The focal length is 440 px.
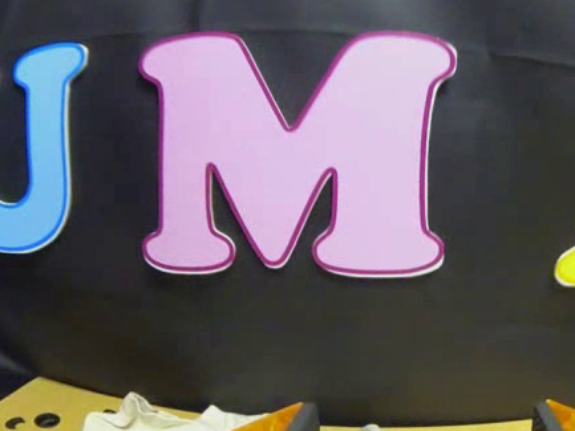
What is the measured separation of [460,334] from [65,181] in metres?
0.57

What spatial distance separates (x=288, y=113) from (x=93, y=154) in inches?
10.11

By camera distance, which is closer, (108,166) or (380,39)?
(380,39)

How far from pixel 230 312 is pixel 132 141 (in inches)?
10.65

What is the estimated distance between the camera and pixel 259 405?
0.61 metres

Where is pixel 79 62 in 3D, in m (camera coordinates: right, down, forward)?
(-0.286, -0.215, 0.473)

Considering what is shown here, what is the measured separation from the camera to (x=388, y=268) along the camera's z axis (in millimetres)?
483

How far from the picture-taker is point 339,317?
0.52 m

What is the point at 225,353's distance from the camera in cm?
57.4

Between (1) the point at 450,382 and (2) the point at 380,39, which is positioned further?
(1) the point at 450,382

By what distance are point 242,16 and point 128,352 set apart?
0.55 m

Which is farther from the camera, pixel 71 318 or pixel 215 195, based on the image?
pixel 71 318

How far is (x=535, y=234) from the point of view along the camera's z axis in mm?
447

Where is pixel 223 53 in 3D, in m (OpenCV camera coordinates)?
(-0.084, -0.206, 0.456)

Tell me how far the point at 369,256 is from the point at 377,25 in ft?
0.99

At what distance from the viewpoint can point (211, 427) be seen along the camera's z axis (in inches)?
23.54

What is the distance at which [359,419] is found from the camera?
0.59 m

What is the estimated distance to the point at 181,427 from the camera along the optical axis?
0.59 metres

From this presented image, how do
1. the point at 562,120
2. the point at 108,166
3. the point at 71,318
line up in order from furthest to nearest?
the point at 71,318 > the point at 108,166 > the point at 562,120

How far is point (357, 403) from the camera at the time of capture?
0.58 meters

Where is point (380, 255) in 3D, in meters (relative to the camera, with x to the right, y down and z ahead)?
(0.106, 0.052, 0.480)

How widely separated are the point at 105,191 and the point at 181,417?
42.8 cm

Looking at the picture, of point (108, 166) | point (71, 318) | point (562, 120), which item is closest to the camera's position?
point (562, 120)
